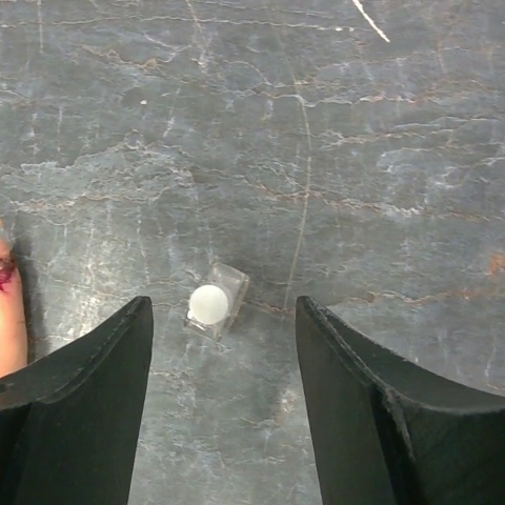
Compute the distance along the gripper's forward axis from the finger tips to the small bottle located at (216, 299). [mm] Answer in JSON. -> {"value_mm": 17}
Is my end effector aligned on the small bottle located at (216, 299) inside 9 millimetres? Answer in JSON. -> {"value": false}
